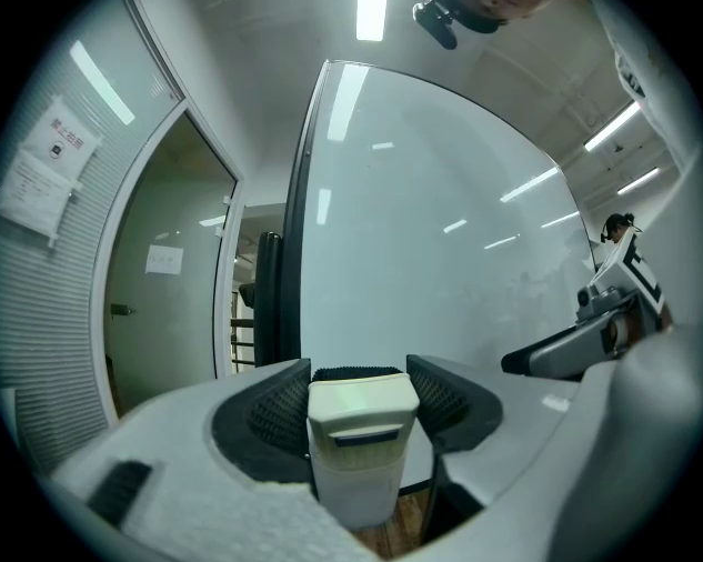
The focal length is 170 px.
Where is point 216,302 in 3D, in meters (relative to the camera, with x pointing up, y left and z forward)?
(-0.183, 1.126, 1.174)

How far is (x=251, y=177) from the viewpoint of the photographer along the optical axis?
146.5 cm

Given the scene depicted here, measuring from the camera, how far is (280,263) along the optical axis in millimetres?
144

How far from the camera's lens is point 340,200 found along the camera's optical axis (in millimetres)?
169

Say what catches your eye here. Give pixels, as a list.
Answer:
- eraser [361,442]

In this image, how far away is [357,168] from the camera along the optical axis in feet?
0.587

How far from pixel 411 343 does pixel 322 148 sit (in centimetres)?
25.0

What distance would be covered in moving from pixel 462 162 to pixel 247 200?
1881 millimetres

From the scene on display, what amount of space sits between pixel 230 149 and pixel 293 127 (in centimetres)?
88.4

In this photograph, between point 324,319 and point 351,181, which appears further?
point 351,181

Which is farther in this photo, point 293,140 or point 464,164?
point 293,140

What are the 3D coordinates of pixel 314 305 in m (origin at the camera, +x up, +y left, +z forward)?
(-0.023, 0.033, 0.148)

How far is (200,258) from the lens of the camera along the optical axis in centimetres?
104.3

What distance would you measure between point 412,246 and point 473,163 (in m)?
0.228

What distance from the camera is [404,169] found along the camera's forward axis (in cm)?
19.0

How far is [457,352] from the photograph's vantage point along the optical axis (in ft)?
0.526

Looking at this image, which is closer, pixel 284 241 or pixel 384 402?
pixel 384 402

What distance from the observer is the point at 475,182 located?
0.209m
